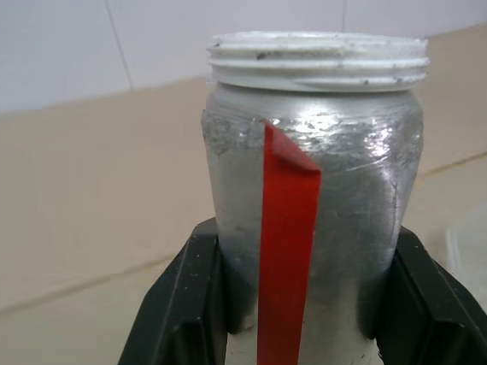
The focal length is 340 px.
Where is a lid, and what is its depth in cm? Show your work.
Position in the image: (278, 60)
Edges: (209, 59), (427, 64)
Span in the image = sqrt((427 - 209)**2 + (64 - 59)**2) = 218 px
True span ~ 4.0 cm
Depth = focal length * true span / span in the image = 340 * 4.0 / 218 = 6.2 cm
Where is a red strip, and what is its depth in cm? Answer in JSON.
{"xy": [276, 361], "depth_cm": 7.3}
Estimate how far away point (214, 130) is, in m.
0.063
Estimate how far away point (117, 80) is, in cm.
51.2
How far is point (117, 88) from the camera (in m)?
0.518
